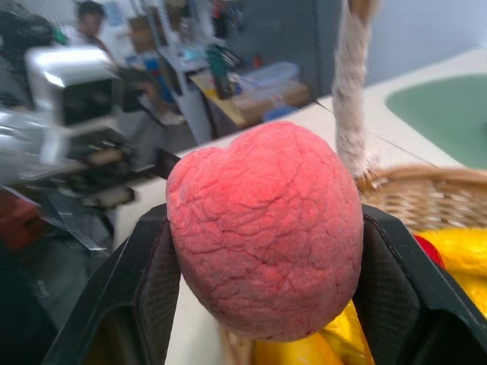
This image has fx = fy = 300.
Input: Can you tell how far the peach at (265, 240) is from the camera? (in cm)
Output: 6.5 cm
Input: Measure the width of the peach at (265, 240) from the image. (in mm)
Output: 49 mm
